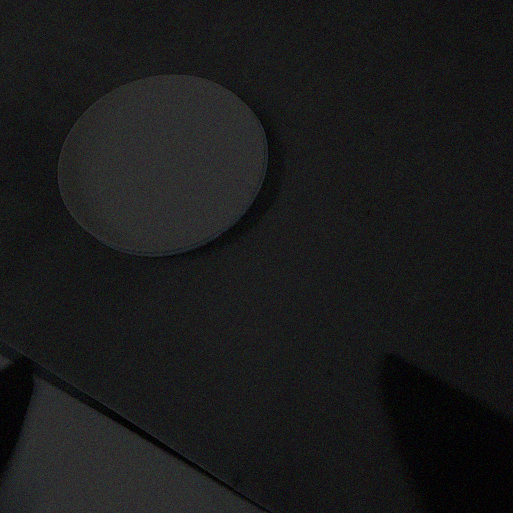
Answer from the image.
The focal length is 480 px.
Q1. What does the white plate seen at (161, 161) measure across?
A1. 197 millimetres

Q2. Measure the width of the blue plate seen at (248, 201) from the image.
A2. 198 millimetres

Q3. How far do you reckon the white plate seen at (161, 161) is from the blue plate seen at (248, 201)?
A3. 106 millimetres

